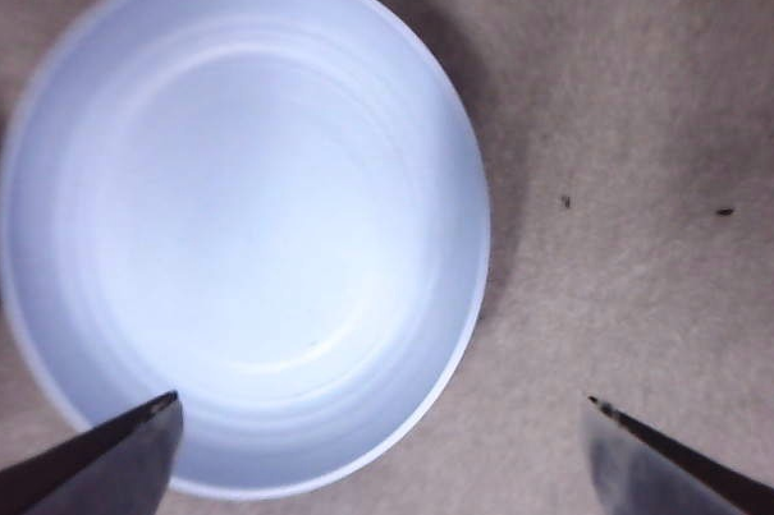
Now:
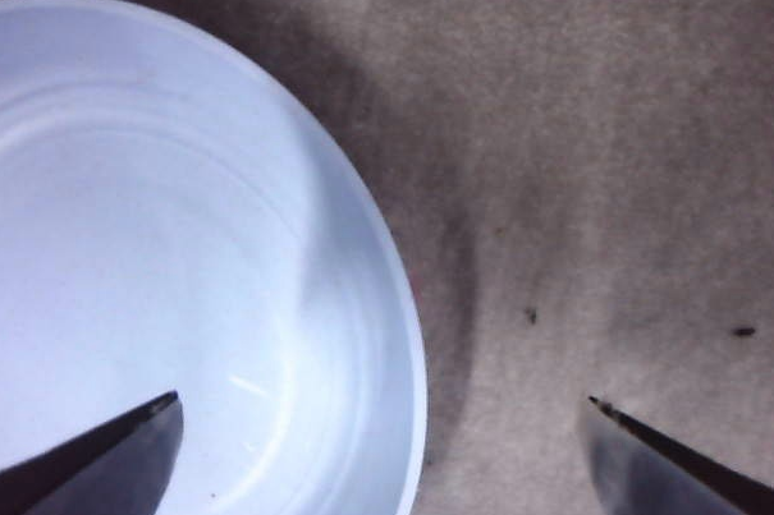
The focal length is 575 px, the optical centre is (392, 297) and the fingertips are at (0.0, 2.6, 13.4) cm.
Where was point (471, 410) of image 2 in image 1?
[516, 276]
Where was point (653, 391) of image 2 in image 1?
[655, 258]
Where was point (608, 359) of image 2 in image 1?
[623, 234]
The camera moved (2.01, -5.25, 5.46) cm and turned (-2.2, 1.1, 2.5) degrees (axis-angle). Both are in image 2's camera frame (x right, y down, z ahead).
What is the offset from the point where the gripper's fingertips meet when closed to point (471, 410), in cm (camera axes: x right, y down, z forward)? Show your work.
Match in image 1: (516, 276)
Lens distortion: small
Corrected for the turn = (516, 276) rotated by (2.2, -1.1, -2.5) degrees = (503, 249)
Parallax in y = 249 - 410 = -161 px
Pixels from centre = 249 - 297 = -48 px
Depth = (focal length * move down - pixels from centre * move ahead) / parallax = (575 * (-5.25) - (-48) * 5.46) / (-161) = (-3018.75 - (-262.08)) / (-161) = -2756.67 / (-161) = 17.1 cm
Right of the camera = (x - centre x) * depth / focal length = (471 - 392) * 17.1 / 575 = 2.3 cm
Down from the camera = (y - centre y) * depth / focal length = (410 - 297) * 17.1 / 575 = 3.4 cm
From the fingertips = (right, down, depth) - fingertips = (2.3, 3.4, 17.1) - (0.0, 2.6, 13.4) = (2.3, 0.8, 3.7) cm
Between the fingers? no
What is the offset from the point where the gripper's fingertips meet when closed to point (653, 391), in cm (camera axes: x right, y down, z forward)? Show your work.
Match in image 1: (655, 258)
Lens distortion: small
Corrected for the turn = (655, 258) rotated by (2.2, -1.1, -2.5) degrees = (640, 225)
Parallax in y = 225 - 391 = -166 px
Pixels from centre = 225 - 297 = -72 px
Depth = (focal length * move down - pixels from centre * move ahead) / parallax = (575 * (-5.25) - (-72) * 5.46) / (-166) = (-3018.75 - (-393.12)) / (-166) = -2625.63 / (-166) = 15.8 cm
Right of the camera = (x - centre x) * depth / focal length = (653 - 392) * 15.8 / 575 = 7.2 cm
Down from the camera = (y - centre y) * depth / focal length = (391 - 297) * 15.8 / 575 = 2.6 cm
From the fingertips = (right, down, depth) - fingertips = (7.2, 2.6, 15.8) - (0.0, 2.6, 13.4) = (7.2, 0.0, 2.4) cm
Between the fingers? no
